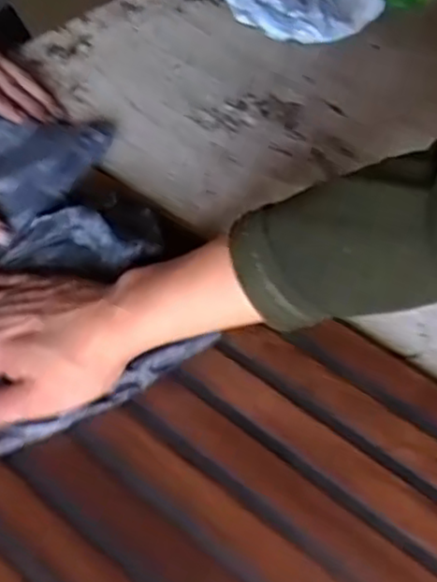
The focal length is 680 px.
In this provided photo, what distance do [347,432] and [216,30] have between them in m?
0.437

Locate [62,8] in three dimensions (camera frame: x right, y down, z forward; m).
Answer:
(-0.513, -0.921, 2.145)

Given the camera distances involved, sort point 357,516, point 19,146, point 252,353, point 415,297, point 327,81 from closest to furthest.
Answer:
1. point 415,297
2. point 357,516
3. point 252,353
4. point 19,146
5. point 327,81

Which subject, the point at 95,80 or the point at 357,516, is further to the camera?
the point at 95,80

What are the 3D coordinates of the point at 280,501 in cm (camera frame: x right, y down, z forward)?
(3.6, 11.5, 40.4)

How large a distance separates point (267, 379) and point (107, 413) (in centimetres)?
9.9

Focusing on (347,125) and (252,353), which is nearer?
(252,353)

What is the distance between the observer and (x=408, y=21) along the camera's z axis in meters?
0.650

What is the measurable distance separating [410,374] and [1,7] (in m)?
0.657

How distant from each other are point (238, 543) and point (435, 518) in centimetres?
10.9

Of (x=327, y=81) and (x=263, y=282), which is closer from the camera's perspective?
(x=263, y=282)

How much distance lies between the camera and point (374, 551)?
0.386 meters

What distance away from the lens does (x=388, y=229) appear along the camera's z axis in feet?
1.072

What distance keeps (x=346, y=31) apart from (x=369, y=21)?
29 millimetres

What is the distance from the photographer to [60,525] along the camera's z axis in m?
0.406

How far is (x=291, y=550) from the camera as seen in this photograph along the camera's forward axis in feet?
1.276

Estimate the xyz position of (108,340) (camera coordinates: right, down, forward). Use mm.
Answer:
(-62, 26, 410)

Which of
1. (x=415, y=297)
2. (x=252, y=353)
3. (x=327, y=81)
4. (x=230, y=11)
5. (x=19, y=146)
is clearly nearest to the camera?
(x=415, y=297)

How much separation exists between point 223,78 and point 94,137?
0.148 m

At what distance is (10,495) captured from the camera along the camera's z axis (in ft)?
1.358

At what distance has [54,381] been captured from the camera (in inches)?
16.30

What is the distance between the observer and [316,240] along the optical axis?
34.6 cm

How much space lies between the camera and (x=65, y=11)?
2.138 m
